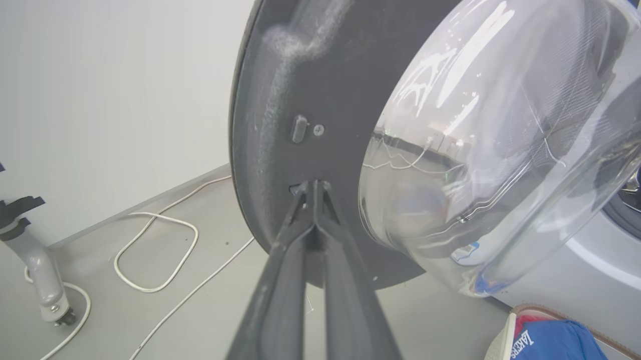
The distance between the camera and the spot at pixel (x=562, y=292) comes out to 0.483 m.
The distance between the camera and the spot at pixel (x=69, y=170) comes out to 0.680 m.
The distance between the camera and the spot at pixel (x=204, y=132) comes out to 0.856 m.
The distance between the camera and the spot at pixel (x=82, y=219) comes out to 0.759 m.
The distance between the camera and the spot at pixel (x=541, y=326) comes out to 0.424 m.
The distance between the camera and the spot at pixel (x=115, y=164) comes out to 0.745 m.
